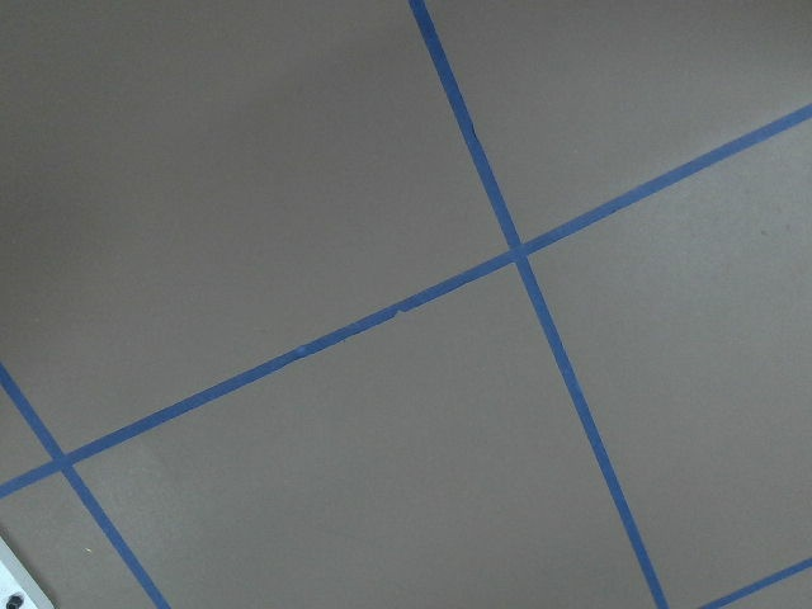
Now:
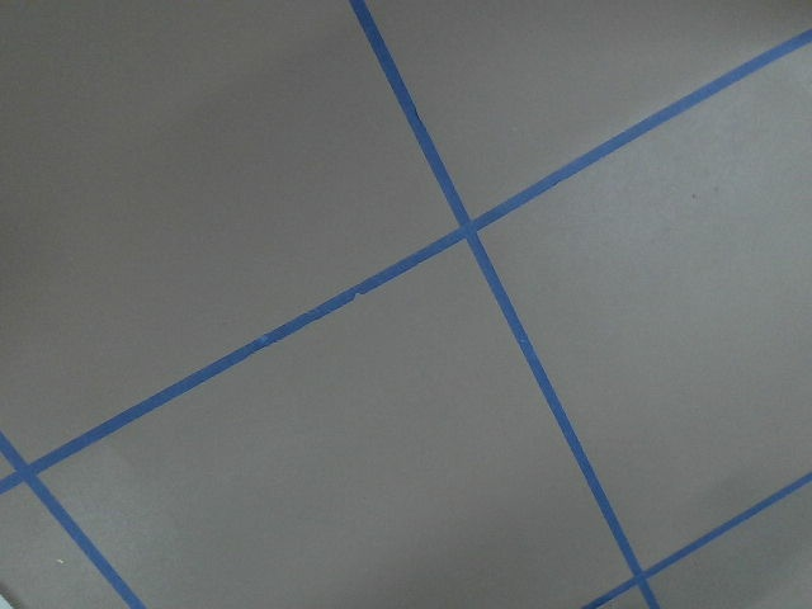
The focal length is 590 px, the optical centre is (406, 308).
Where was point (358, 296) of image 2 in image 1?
[399, 313]
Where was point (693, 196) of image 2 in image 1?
[762, 232]
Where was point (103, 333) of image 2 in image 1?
[145, 332]
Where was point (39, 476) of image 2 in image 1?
[75, 467]
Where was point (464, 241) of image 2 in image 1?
[513, 265]
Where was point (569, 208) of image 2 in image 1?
[626, 237]
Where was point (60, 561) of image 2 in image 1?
[89, 550]
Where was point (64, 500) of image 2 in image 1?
[96, 492]
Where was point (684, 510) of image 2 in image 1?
[724, 560]
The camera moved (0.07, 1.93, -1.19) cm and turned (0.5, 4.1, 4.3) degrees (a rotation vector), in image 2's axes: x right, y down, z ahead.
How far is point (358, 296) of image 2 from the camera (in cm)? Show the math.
In image 1: (399, 313)
Lens distortion: small
Corrected for the turn = (399, 313) rotated by (-0.5, -4.1, -4.3) degrees = (357, 320)
Disparity in y = 320 − 296 = 24 px
Pixels from centre = 320 − 308 = 12 px
Depth = (focal length × move down − pixels from centre × move ahead) ÷ disparity = (590 × 1.93 − 12 × (-1.19)) ÷ 24 = (1138.7 − (-14.28)) ÷ 24 = 1152.98 ÷ 24 = 48.0 cm
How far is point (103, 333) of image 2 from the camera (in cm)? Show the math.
In image 1: (145, 332)
Lens distortion: small
Corrected for the turn = (145, 332) rotated by (-0.5, -4.1, -4.3) degrees = (96, 360)
Disparity in y = 360 − 333 = 27 px
Pixels from centre = 360 − 308 = 52 px
Depth = (focal length × move down − pixels from centre × move ahead) ÷ disparity = (590 × 1.93 − 52 × (-1.19)) ÷ 27 = (1138.7 − (-61.88)) ÷ 27 = 1200.58 ÷ 27 = 44.5 cm
